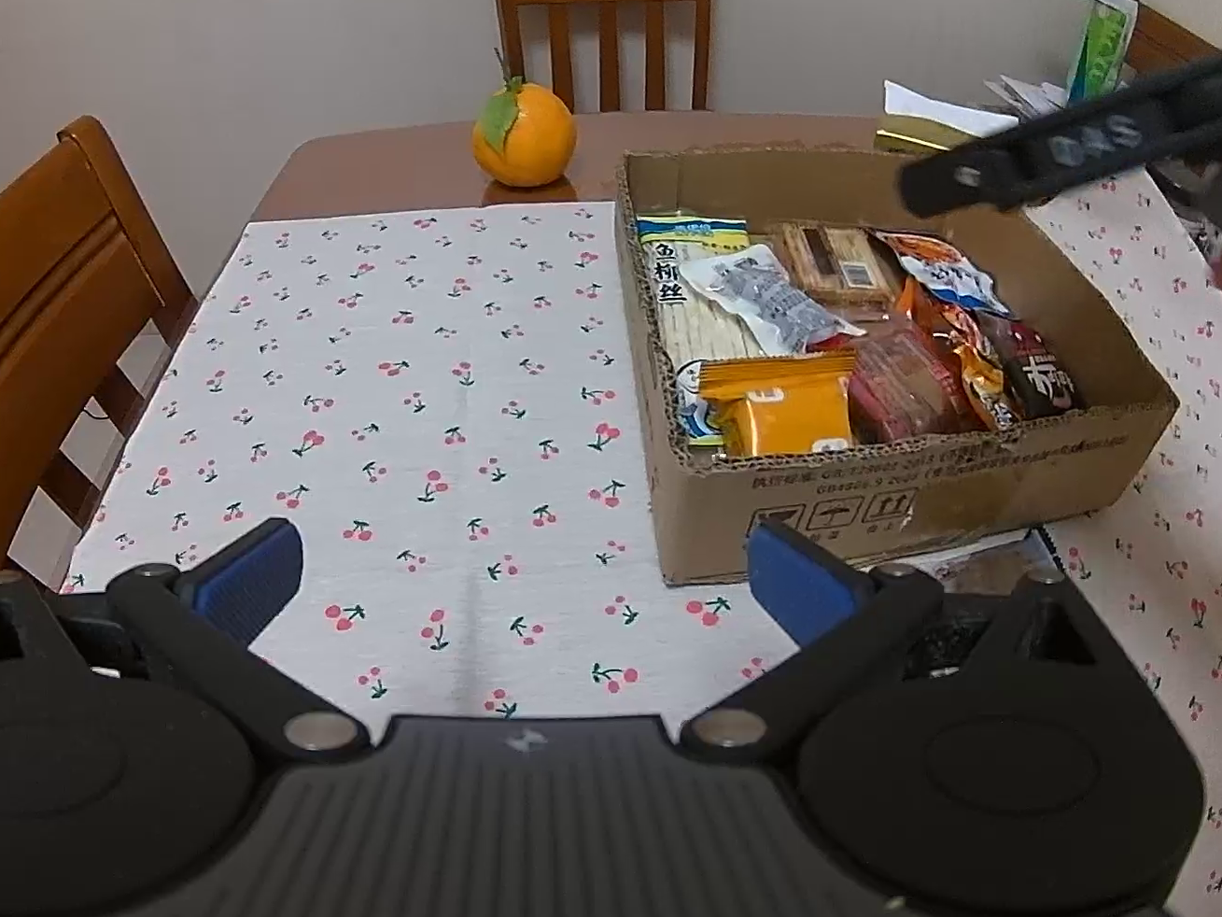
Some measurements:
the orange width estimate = 3.0 inches.
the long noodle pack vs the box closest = The box.
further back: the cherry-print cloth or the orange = The orange.
